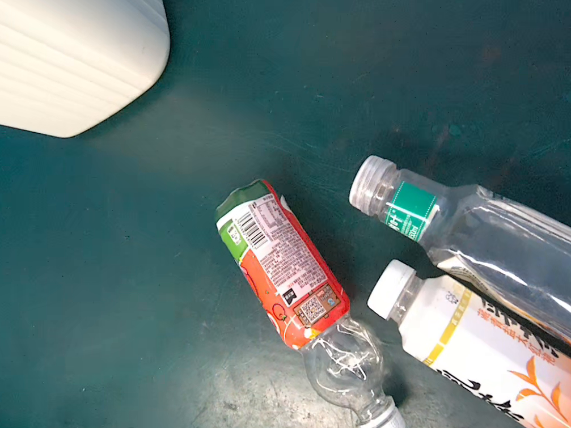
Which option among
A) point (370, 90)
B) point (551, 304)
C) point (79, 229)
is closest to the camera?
point (551, 304)

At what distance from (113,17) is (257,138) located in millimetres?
153

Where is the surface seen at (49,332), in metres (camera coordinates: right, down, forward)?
(-0.277, 0.130, 0.435)

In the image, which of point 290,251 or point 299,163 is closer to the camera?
point 290,251

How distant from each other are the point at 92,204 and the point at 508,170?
1.321ft

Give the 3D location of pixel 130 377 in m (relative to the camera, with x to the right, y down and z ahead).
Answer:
(-0.165, 0.163, 0.391)

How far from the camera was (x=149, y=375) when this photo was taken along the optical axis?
382 millimetres

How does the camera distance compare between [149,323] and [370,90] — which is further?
[149,323]

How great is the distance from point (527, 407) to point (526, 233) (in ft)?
0.327

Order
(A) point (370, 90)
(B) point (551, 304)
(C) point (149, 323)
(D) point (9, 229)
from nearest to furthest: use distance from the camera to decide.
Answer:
(B) point (551, 304) < (A) point (370, 90) < (C) point (149, 323) < (D) point (9, 229)

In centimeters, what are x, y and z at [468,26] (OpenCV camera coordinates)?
(14.2, -13.5, 31.2)

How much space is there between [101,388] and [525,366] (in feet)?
1.319

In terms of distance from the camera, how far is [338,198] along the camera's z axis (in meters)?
0.333

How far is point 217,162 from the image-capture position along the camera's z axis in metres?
0.374

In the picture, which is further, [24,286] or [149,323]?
[24,286]

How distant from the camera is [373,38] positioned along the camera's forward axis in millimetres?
336

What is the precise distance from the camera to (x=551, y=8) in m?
0.294

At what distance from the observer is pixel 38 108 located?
0.354 metres

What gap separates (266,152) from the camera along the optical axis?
0.359 metres

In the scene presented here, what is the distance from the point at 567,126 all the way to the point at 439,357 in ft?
0.599

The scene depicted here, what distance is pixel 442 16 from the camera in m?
0.319

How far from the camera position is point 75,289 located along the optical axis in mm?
423

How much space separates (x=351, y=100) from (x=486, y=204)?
0.142 m
